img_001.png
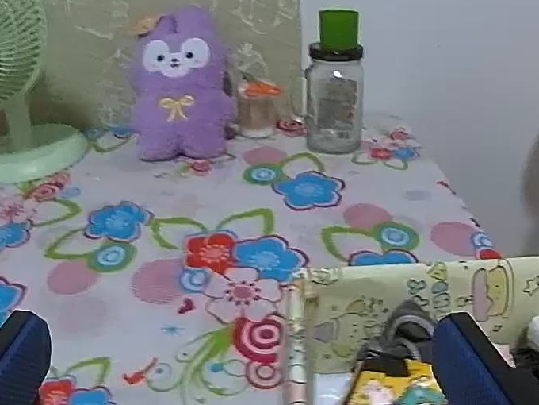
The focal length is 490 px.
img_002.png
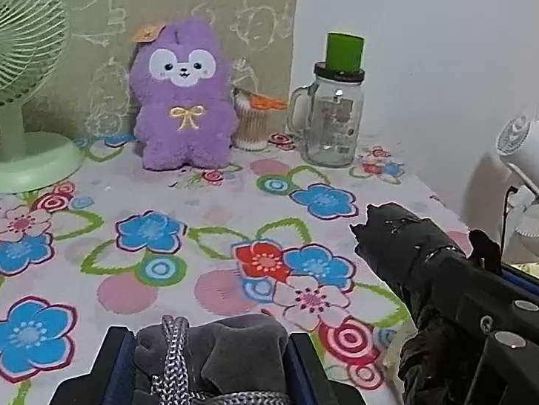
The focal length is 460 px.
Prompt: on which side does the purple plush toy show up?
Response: left

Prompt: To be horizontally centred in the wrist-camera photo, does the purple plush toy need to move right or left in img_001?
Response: right

